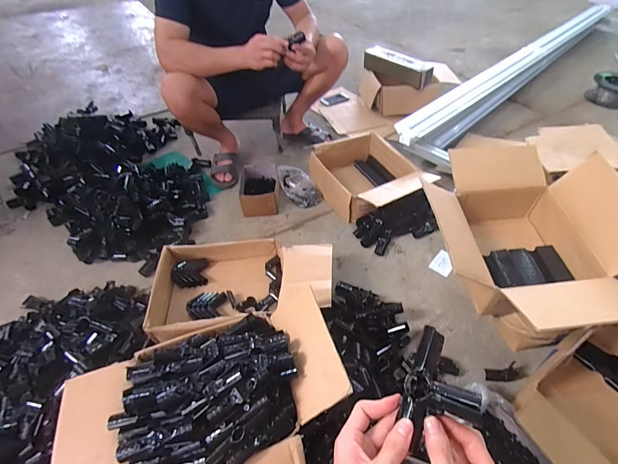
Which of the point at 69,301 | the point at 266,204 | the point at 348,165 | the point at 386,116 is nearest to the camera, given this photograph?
the point at 69,301

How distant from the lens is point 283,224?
123.7 centimetres

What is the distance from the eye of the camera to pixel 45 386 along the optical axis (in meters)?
0.783

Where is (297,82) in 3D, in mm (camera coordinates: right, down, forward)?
(-39, -588, 1355)

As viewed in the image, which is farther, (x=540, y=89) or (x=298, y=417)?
(x=540, y=89)

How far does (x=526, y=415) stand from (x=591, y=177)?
58.9 cm

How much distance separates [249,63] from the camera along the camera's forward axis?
107.7 centimetres

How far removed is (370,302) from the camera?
2.983 feet

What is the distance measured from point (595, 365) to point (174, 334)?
1031 mm

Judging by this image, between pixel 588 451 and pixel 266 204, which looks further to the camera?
pixel 266 204

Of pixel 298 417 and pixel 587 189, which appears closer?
pixel 298 417

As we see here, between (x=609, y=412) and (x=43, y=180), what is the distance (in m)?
1.919

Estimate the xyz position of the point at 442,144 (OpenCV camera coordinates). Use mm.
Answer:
(572, -368, 1381)

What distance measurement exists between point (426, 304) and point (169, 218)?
0.890m

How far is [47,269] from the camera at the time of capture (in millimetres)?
1134

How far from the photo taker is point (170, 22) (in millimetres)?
1102

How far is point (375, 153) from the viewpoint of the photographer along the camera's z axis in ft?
4.591

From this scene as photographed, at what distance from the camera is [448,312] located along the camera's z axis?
3.073ft

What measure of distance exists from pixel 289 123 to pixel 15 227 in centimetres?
108.6

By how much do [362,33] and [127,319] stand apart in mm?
2465

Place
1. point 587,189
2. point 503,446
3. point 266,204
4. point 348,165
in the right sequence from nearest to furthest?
point 503,446
point 587,189
point 266,204
point 348,165

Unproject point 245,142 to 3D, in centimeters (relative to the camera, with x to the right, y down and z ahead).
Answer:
(-30.0, -43.3, 168.5)

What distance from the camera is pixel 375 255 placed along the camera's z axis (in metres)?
1.098
